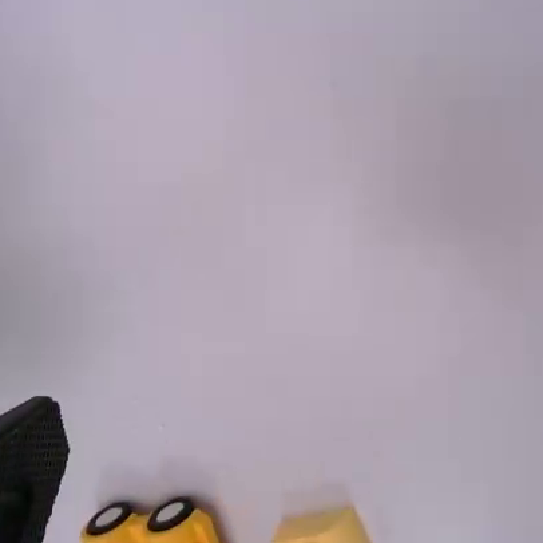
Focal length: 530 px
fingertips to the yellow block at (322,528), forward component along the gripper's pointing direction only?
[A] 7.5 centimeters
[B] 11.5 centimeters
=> B
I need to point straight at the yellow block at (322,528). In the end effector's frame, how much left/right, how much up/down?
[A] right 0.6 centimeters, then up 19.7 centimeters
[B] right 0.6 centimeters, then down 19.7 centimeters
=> B
